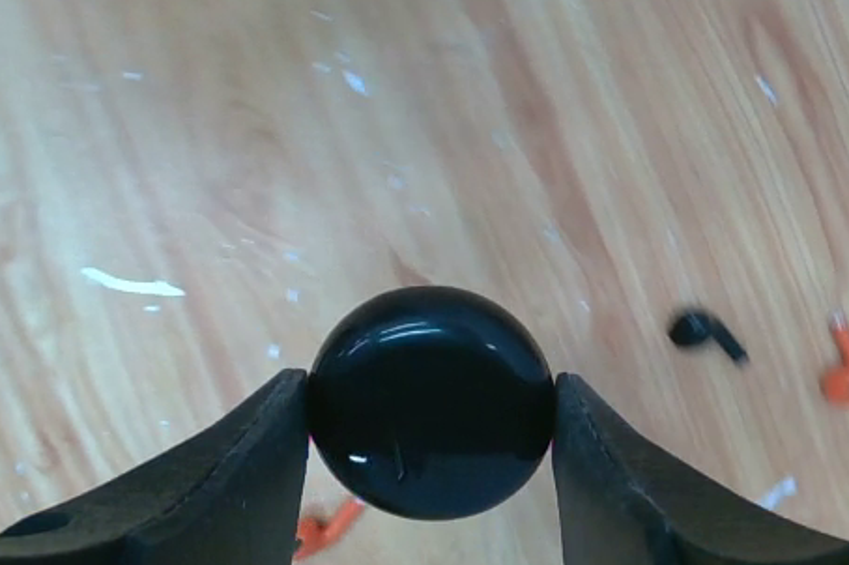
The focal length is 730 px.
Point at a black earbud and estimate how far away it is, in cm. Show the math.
Pixel: (696, 324)
Endpoints: (672, 323), (737, 341)
Apparent size = √((737 - 672)² + (341 - 323)²) = 67 px
Real size ≈ 2.6 cm
Depth = focal length × real size / apparent size = 730 × 2.6 / 67 = 28.3 cm
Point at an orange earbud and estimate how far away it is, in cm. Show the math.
Pixel: (846, 384)
Endpoints: (847, 324), (847, 405)
Apparent size = 405 - 324 = 81 px
Real size ≈ 3.0 cm
Depth = focal length × real size / apparent size = 730 × 3.0 / 81 = 27.0 cm
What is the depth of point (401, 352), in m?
0.134
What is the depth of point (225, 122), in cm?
25.8
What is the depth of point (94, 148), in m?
0.255
